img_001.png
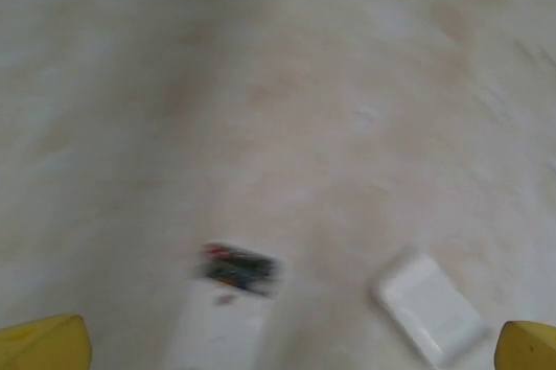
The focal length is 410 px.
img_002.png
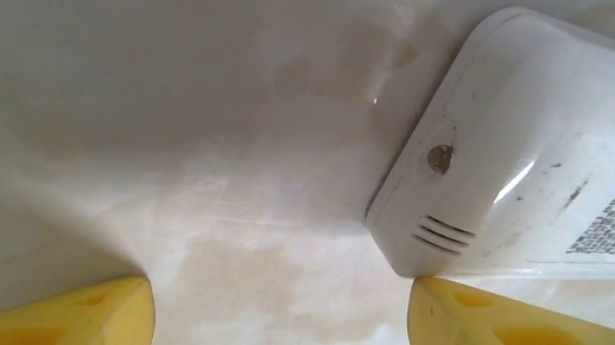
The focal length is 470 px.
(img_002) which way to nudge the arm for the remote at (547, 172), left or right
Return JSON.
{"result": "right"}
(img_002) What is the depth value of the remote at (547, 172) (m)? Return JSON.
{"result_m": 0.077}
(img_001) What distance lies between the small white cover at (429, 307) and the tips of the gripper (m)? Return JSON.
{"result_m": 0.147}
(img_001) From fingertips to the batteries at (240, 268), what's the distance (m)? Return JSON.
{"result_m": 0.144}
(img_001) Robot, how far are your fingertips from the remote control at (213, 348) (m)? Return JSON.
{"result_m": 0.141}
